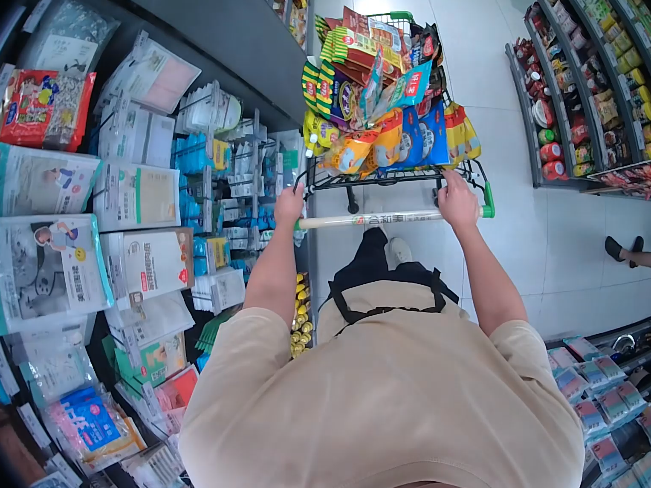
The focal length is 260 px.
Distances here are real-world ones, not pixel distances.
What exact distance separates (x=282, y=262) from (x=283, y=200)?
0.22 metres

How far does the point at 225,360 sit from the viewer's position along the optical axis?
10.03 inches

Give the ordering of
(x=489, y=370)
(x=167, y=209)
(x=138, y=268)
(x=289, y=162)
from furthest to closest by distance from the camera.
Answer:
(x=289, y=162) → (x=167, y=209) → (x=138, y=268) → (x=489, y=370)

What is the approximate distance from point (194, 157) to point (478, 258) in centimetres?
93.4

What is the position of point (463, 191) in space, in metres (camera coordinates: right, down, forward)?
(0.308, -0.120, 0.523)

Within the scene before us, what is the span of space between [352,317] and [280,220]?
28.1 cm

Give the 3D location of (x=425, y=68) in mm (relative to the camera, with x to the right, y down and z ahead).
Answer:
(256, -470, 544)

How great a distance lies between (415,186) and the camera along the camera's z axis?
56.99 inches

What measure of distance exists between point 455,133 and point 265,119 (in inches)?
37.41

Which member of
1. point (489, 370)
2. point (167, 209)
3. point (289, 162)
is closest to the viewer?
point (489, 370)

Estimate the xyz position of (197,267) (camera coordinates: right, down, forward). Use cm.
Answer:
(-46.8, 8.6, 87.5)

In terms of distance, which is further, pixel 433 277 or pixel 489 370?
pixel 433 277

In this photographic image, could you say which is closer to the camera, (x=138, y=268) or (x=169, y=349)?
(x=138, y=268)

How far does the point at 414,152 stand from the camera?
2.099ft

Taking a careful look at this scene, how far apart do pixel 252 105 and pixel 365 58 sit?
0.57m

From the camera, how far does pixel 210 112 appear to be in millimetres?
827

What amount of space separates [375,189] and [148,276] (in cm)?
123.9

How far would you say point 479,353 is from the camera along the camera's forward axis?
274 mm

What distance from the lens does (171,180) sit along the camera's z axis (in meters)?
0.71

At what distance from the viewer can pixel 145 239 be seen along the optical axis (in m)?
0.59

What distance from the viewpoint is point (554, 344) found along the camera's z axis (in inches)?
47.79

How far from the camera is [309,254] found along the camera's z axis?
1519 millimetres
